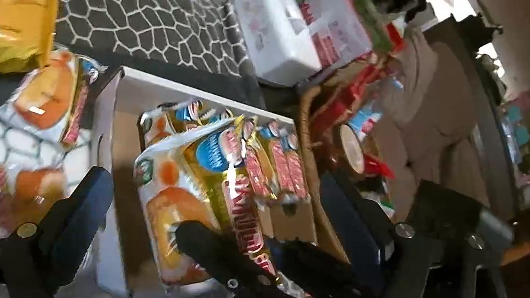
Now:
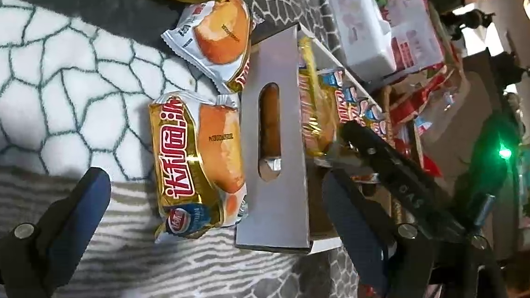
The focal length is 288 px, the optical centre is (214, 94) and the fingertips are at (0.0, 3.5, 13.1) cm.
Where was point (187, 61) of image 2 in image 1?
[22, 129]
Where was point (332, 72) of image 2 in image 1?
[186, 105]
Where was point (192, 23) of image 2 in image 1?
[13, 98]
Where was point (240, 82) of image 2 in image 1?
[68, 140]
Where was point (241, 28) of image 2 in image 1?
[64, 88]
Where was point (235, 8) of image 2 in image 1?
[56, 70]
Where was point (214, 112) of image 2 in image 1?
[32, 176]
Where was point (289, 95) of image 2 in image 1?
[107, 148]
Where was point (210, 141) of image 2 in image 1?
[25, 204]
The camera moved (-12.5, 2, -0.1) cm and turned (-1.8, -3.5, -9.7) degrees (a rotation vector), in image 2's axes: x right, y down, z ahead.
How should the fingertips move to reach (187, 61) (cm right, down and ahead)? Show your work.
Match in image 1: (22, 129)
Lens distortion: too large to triangulate
Depth ≈ 20.5 cm
Right of the camera = (x − centre x) × depth ÷ focal length = (187 − 214) × 20.5 ÷ 288 = -1.9 cm
Down from the camera = (y − centre y) × depth ÷ focal length = (61 − 94) × 20.5 ÷ 288 = -2.3 cm
Offset = (right, down, depth) − fingertips = (-1.9, -2.3, 20.5) − (0.0, 3.5, 13.1) = (-1.9, -5.8, 7.4) cm
Between the fingers? no
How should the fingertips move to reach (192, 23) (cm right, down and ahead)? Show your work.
Match in image 1: (13, 98)
Lens distortion: too large to triangulate
Depth ≈ 18.8 cm
Right of the camera = (x − centre x) × depth ÷ focal length = (192 − 214) × 18.8 ÷ 288 = -1.4 cm
Down from the camera = (y − centre y) × depth ÷ focal length = (23 − 94) × 18.8 ÷ 288 = -4.6 cm
Offset = (right, down, depth) − fingertips = (-1.4, -4.6, 18.8) − (0.0, 3.5, 13.1) = (-1.4, -8.1, 5.7) cm
Between the fingers? no
